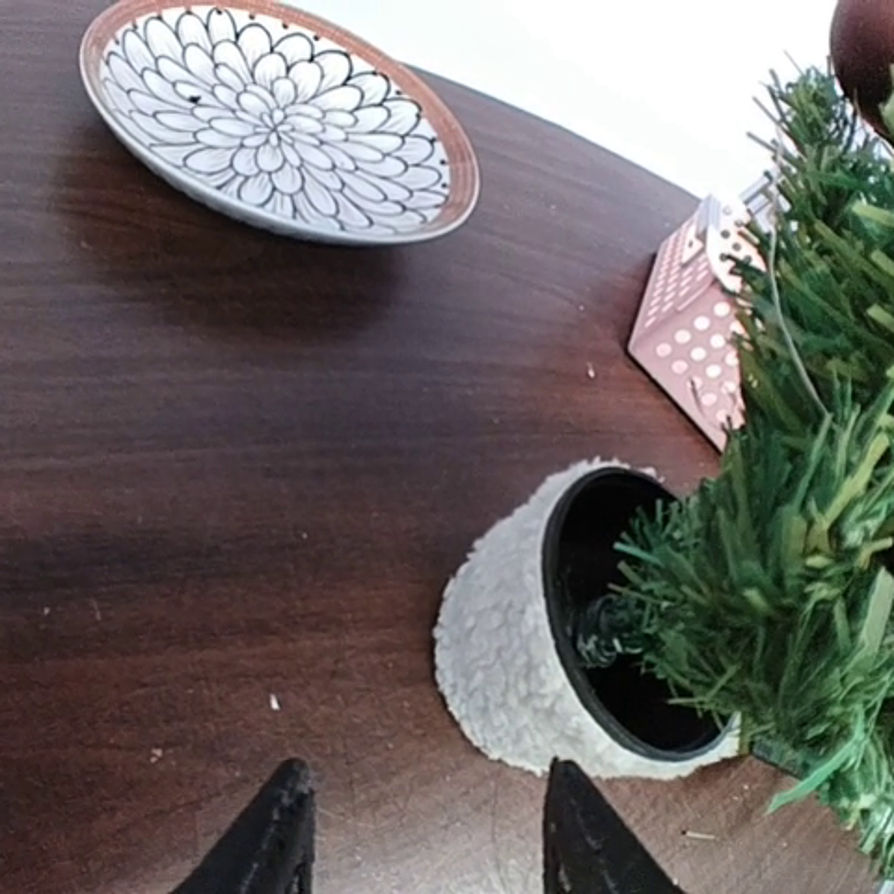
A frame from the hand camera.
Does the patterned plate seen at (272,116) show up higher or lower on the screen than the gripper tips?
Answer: Higher
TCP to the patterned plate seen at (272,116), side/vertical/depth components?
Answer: Left 82 mm / up 134 mm / forward 266 mm
